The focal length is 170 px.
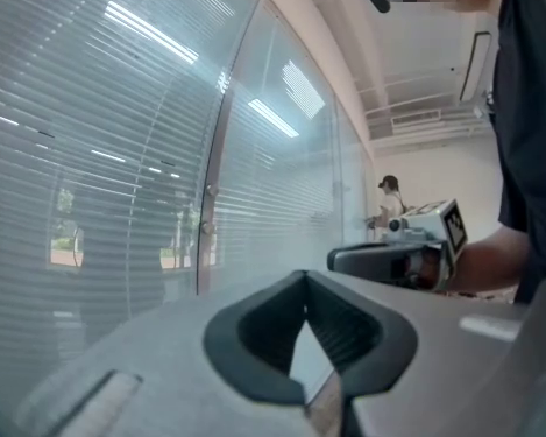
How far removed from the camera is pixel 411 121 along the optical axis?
2239mm

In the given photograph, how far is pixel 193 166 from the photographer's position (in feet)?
1.391

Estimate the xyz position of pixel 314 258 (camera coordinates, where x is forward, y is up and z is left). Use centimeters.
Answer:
(92.6, -21.6, -21.9)

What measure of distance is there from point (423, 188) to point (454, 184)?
588 millimetres

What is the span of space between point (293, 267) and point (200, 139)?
61.6 cm

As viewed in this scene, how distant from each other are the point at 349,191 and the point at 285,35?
1349mm

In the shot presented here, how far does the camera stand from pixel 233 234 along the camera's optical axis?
52.1cm

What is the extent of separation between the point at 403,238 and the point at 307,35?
5.279 ft

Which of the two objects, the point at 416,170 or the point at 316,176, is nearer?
the point at 316,176

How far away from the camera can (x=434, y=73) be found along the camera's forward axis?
4.778 ft

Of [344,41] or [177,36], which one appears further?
[344,41]

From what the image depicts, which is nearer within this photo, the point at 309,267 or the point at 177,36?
the point at 177,36

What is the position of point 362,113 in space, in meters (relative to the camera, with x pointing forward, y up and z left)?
(2.501, 1.835, -1.586)

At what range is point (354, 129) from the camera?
1862mm

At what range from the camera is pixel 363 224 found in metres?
1.885

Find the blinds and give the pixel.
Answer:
(58,180)

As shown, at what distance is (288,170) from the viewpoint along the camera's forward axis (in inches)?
29.34

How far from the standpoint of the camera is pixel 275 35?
2.085ft
